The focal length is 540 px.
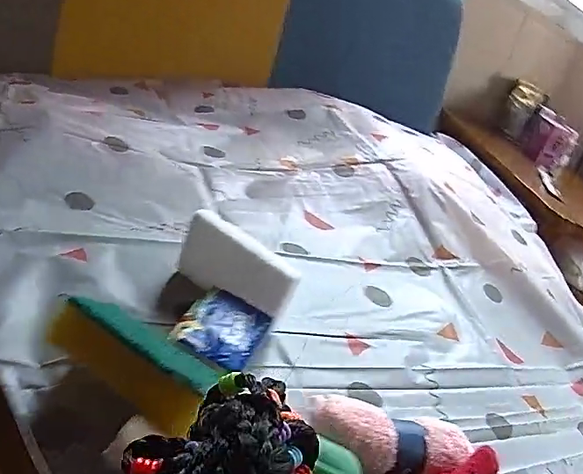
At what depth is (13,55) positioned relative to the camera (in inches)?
31.91

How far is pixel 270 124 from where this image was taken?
2.621 ft

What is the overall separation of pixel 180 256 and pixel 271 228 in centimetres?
15.9

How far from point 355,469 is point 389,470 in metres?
0.059

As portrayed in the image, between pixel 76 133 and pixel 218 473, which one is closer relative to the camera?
pixel 218 473

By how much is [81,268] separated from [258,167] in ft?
1.072

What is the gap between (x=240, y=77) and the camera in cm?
94.8

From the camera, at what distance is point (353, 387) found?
1.316 ft

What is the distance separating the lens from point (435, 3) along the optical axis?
101.1 cm

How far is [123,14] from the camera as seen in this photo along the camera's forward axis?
0.846 meters

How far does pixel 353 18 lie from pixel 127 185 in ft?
2.081

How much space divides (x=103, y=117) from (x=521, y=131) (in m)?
1.209

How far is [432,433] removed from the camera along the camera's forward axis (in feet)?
1.128

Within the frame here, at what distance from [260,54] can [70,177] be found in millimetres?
536

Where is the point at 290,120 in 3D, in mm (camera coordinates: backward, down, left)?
(-812, -177, -2)

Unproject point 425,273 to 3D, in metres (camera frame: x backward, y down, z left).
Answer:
(-0.591, 0.036, -0.149)

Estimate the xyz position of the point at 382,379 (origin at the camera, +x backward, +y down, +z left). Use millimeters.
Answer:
(-421, 112, -75)

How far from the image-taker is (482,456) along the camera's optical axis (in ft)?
1.071

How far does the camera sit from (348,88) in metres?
1.014

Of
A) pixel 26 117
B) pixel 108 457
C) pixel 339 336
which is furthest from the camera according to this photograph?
pixel 26 117

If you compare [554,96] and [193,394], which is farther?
[554,96]

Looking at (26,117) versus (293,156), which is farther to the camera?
(293,156)

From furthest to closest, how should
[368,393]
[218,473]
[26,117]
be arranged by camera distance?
[26,117] → [368,393] → [218,473]
